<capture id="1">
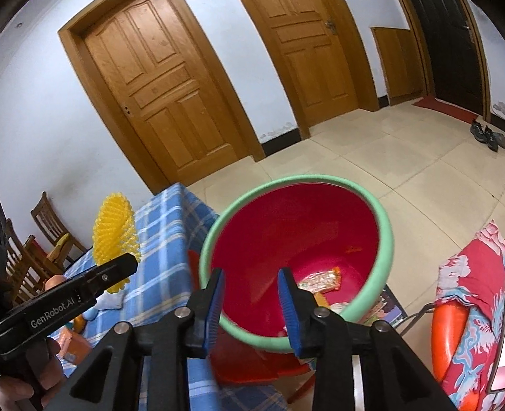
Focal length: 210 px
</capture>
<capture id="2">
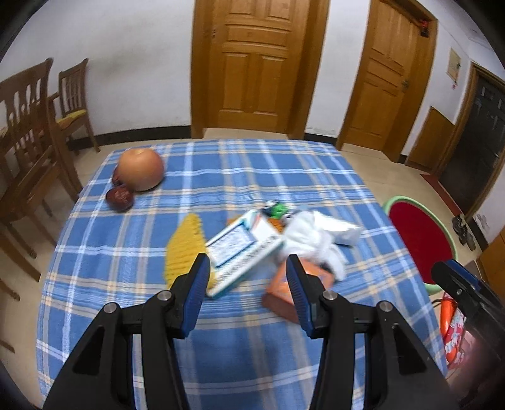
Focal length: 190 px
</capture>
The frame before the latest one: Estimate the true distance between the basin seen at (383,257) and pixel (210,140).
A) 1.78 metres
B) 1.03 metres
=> A)
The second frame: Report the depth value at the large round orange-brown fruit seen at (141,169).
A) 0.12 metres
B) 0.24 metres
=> B)
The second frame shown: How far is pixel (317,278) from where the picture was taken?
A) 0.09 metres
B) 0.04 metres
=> A)
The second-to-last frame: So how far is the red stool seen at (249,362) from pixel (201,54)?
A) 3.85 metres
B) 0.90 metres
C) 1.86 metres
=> C)
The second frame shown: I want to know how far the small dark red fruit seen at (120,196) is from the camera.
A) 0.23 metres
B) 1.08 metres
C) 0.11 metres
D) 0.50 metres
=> A)
